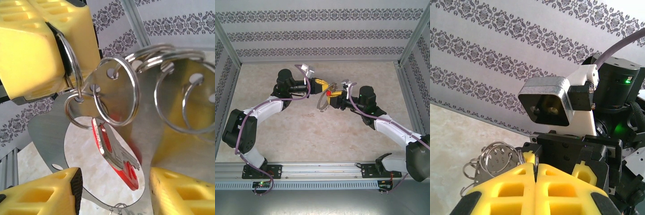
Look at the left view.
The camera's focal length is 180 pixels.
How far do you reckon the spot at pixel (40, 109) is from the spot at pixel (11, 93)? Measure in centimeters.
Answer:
68
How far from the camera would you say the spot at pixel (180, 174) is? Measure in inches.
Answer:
3
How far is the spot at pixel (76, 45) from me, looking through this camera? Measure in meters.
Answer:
0.07
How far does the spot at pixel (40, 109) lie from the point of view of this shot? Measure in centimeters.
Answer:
72
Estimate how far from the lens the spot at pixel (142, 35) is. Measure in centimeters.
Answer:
80
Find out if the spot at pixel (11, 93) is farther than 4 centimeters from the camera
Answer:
Yes
